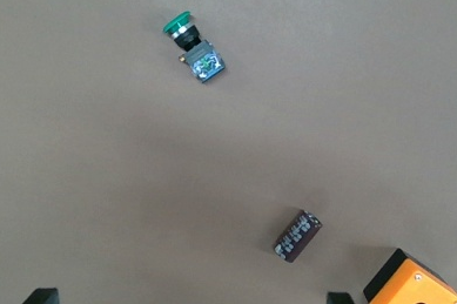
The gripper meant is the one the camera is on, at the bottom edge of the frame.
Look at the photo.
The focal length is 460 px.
How far ahead, along the approach direction, is the orange box near (410,299) from the gripper fingers? A rough figure will do.
approx. 35 centimeters
Tell me whether the orange box near (410,299) sits left of the fingers. Return a boolean.
false
